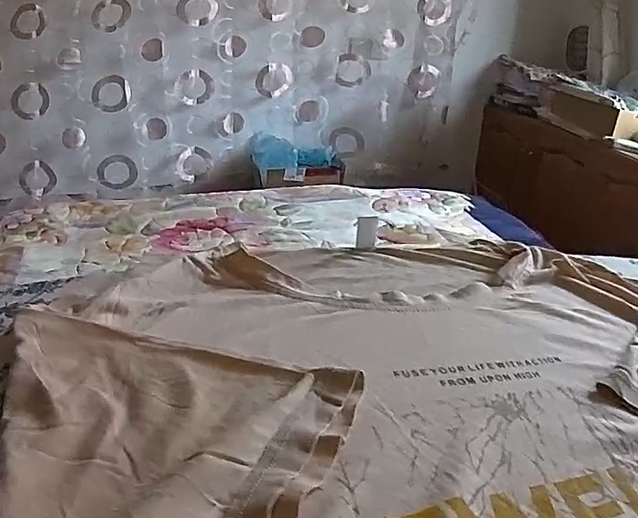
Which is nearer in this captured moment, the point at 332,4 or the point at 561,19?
the point at 332,4

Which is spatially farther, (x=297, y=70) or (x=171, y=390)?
(x=297, y=70)

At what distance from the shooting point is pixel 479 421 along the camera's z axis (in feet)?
0.76

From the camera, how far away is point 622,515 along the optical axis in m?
0.18

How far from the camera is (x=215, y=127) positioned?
1940 mm

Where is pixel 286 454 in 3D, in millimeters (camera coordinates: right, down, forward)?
(-14, 77, 202)

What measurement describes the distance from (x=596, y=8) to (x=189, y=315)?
2.31m

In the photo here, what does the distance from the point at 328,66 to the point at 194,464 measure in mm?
1963

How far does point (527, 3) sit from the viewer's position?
2055 millimetres

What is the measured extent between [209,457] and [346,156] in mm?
1988

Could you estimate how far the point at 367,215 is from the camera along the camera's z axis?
1307mm

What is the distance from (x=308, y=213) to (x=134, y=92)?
978 mm

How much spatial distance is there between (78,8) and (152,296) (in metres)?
1.77

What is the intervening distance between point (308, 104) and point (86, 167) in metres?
0.85

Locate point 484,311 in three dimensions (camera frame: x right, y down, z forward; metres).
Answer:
(0.107, 0.032, 0.332)

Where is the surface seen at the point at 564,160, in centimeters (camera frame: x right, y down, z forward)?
(87.0, -40.3, 178.7)

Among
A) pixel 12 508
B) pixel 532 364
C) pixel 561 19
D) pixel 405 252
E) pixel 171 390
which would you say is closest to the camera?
pixel 12 508

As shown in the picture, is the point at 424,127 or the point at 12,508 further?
the point at 424,127

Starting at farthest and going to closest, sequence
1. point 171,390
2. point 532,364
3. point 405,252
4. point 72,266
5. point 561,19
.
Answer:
point 561,19 → point 72,266 → point 405,252 → point 532,364 → point 171,390

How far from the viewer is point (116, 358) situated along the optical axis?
10.10 inches

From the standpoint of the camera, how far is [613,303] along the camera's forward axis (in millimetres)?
365

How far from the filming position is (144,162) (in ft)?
6.23

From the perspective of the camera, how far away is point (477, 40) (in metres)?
2.07
